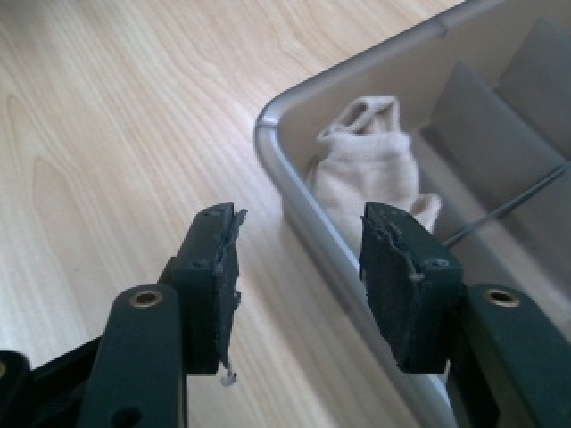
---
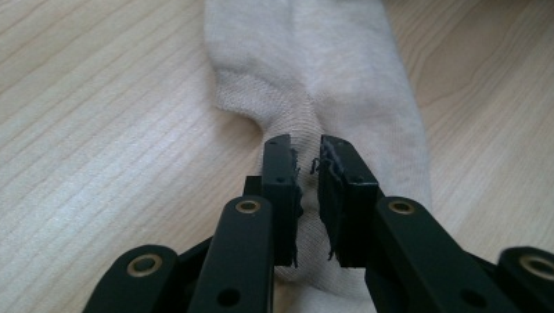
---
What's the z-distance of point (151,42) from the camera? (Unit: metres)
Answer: 0.110 m
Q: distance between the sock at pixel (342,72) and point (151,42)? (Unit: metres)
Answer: 0.071 m
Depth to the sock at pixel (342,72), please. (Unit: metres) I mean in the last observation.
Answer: 0.103 m
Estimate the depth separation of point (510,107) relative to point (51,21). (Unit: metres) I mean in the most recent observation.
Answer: 0.033 m
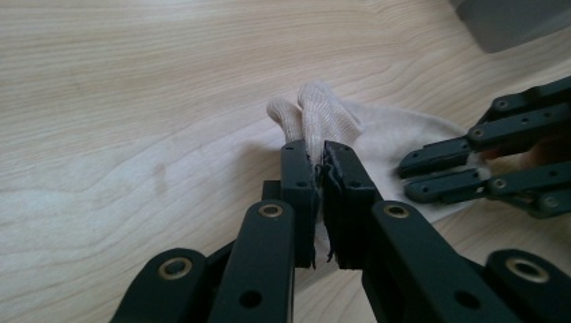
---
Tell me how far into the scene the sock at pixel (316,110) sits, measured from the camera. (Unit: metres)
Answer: 0.136 m
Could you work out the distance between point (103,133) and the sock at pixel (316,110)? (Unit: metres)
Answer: 0.104 m
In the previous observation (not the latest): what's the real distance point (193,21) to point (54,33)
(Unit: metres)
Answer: 0.048 m
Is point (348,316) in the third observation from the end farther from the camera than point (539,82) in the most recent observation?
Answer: no
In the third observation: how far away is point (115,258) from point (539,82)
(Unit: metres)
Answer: 0.404 m
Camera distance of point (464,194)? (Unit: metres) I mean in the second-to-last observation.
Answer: 0.125 m
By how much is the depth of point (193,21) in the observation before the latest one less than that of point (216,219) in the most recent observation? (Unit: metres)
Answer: 0.031 m
